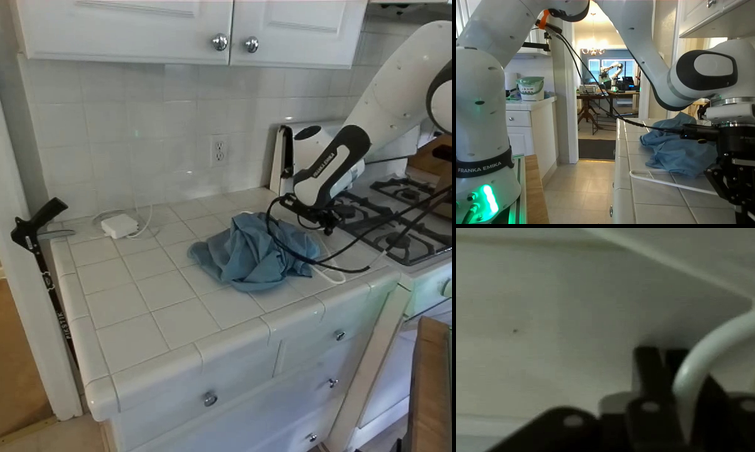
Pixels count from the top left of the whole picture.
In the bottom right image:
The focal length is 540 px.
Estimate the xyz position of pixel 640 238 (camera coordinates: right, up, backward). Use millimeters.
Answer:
(9, 26, -137)

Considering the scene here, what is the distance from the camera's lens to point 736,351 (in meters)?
0.169

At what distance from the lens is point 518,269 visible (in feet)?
0.476

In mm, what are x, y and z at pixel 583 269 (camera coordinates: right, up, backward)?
(-6, 19, -145)

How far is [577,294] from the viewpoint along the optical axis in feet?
0.499

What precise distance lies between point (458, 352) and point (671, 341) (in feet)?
0.222

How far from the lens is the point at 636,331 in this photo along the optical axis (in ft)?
0.537

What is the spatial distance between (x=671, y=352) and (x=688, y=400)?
21mm

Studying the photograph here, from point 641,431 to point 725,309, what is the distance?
0.055 m

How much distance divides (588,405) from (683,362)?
49mm

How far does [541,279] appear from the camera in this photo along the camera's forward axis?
0.148 m

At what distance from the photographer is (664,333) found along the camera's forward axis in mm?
164

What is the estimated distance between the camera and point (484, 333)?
16.5 cm

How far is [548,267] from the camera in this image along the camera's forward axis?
14.5 centimetres

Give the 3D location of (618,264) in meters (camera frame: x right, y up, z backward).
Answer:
(0.003, 0.020, -0.144)

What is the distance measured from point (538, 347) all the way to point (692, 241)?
2.36 inches

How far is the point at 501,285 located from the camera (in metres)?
0.150

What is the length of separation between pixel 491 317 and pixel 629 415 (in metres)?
0.058
